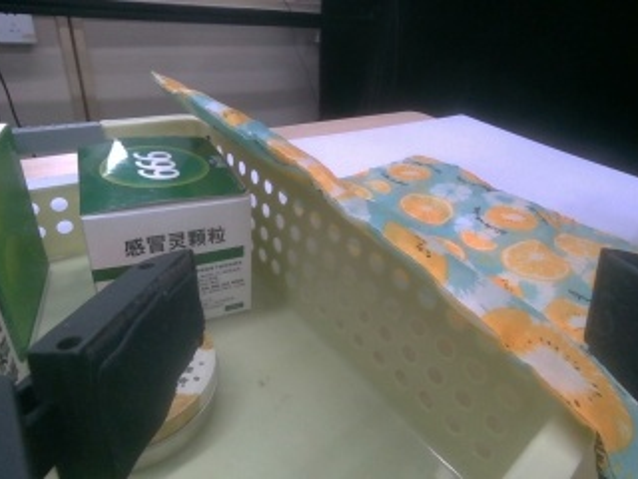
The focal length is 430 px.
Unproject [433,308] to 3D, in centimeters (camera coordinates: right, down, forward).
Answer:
(4.7, 2.8, 17.3)

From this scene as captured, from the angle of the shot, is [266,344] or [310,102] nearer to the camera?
[266,344]

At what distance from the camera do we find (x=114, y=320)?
0.223ft

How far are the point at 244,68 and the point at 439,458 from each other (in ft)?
5.522

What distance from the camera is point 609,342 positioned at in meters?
0.084

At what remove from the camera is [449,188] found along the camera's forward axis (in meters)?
0.434

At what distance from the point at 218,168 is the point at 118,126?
0.284ft

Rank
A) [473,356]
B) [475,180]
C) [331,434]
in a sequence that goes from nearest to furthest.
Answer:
[473,356] → [331,434] → [475,180]

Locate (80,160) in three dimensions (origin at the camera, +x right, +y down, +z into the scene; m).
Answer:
(-0.126, -0.042, 0.237)

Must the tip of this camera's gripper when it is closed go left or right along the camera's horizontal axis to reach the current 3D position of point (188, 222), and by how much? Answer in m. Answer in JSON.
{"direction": "left", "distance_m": 0.080}

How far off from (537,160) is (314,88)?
1.472 m

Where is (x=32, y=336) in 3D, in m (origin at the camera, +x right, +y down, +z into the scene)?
(-0.145, 0.049, 0.230)

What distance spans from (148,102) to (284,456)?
5.119 ft

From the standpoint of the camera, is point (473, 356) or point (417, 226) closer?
point (473, 356)

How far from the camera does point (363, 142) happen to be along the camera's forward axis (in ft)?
1.741

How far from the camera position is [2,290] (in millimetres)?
194

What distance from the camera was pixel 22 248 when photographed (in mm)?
228

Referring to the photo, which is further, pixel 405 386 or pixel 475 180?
pixel 475 180

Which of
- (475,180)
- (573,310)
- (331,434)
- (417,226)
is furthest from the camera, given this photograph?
(475,180)

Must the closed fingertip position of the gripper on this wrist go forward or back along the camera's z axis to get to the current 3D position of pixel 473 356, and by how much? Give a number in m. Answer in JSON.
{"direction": "forward", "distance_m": 0.050}

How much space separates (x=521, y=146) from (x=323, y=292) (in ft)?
1.571

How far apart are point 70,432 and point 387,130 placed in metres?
0.565

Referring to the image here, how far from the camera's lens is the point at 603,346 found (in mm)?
85

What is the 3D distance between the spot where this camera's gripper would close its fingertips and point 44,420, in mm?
77

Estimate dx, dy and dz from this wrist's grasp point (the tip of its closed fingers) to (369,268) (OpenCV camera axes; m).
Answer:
(0.006, 0.006, 0.086)

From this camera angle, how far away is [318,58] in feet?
5.972

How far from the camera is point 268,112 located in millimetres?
1806
